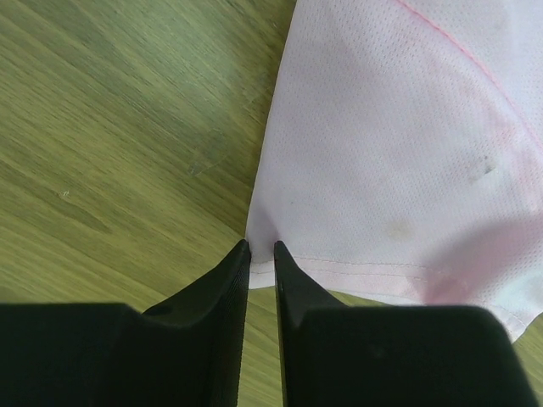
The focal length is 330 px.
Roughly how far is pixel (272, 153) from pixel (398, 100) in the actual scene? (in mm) 48 mm
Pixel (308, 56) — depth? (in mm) 107 mm
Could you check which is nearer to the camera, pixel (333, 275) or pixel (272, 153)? Pixel (272, 153)
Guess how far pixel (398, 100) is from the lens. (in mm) 112 mm
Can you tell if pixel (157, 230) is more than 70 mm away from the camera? Yes
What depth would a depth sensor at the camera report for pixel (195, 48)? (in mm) 110 mm
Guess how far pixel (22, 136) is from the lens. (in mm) 132 mm
